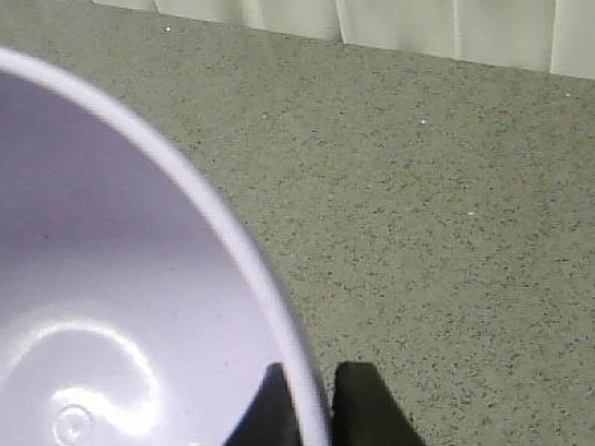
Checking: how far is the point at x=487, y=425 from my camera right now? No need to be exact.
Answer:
18 in
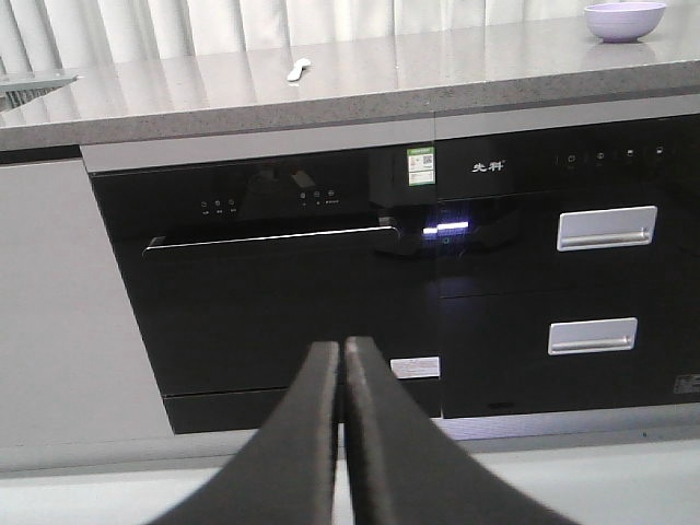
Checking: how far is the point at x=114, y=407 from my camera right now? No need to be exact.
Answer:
46 in
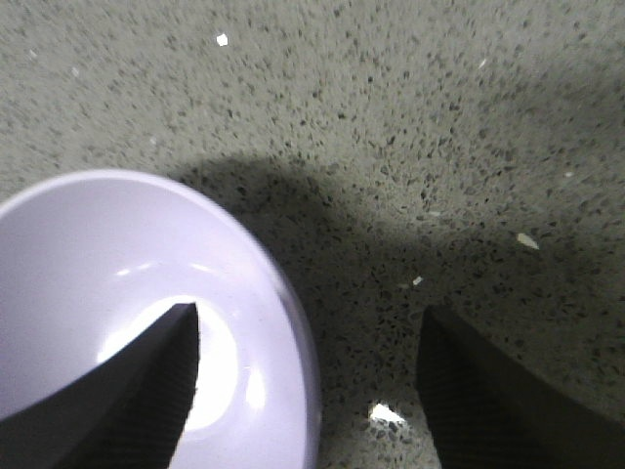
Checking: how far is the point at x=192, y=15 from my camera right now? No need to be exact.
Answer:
8 in
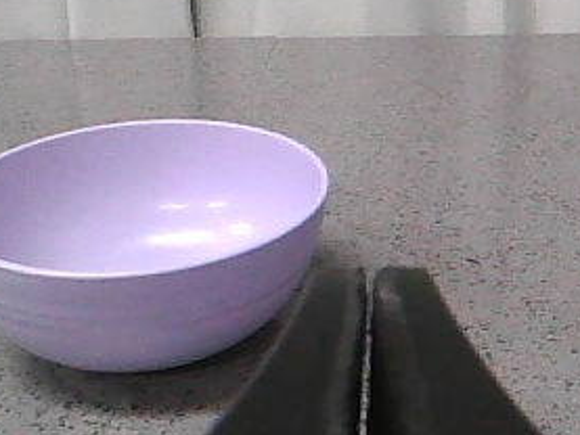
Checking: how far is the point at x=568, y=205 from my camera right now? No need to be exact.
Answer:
19 in
